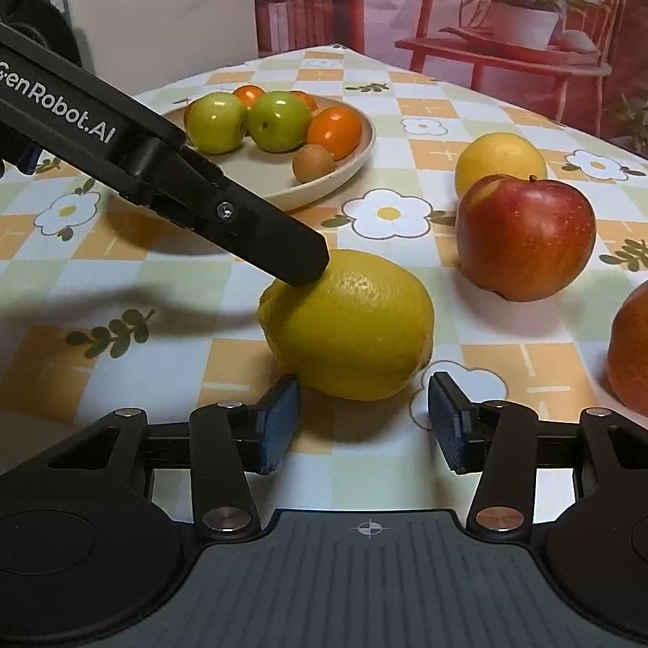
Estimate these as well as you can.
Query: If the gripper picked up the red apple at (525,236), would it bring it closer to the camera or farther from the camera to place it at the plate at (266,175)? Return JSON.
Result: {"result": "farther"}
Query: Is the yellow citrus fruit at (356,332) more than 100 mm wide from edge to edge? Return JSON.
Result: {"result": false}
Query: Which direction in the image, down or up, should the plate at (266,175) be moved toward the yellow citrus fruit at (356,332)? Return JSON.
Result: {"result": "down"}
